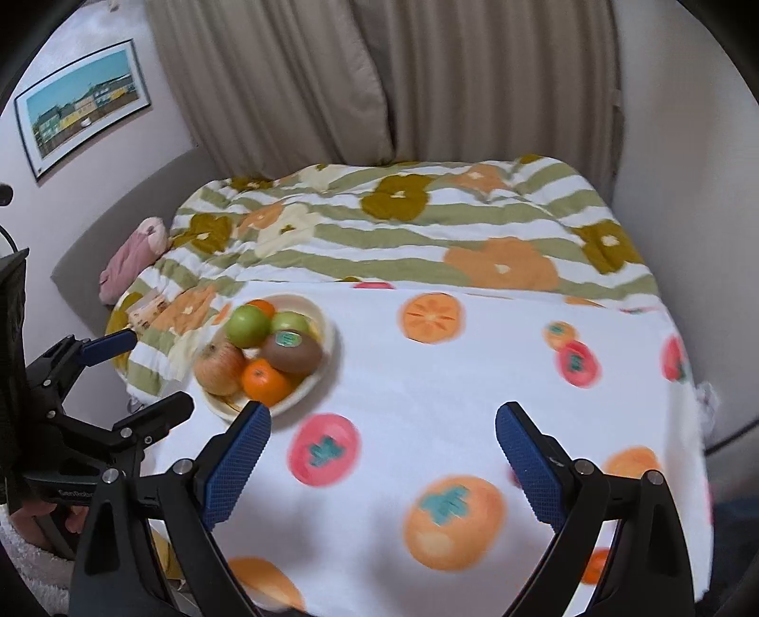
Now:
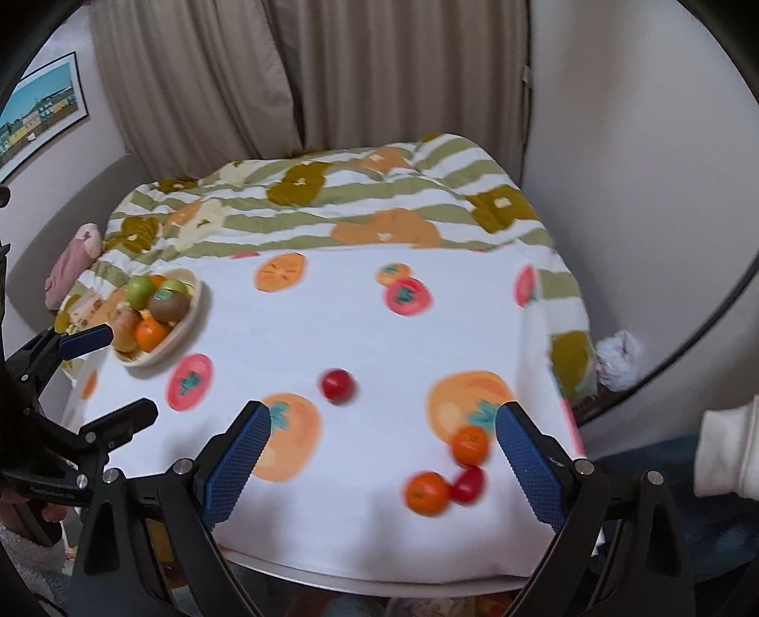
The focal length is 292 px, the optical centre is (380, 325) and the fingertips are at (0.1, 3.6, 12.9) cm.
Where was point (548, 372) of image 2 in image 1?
[700, 455]
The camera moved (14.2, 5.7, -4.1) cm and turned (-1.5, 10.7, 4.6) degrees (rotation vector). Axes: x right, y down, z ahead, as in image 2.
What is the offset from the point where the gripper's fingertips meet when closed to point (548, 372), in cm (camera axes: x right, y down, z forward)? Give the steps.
Same point in image 1: (700, 455)
Lens distortion: too large to triangulate
Estimated depth ~ 21.8 cm
Right of the camera ~ 14.4 cm
Down from the camera ~ 4.0 cm
Offset = (right, down, depth) - fingertips = (14.4, 4.0, 21.8) - (0.1, 3.6, 12.9) = (14.3, 0.4, 8.9) cm
Between the fingers? no
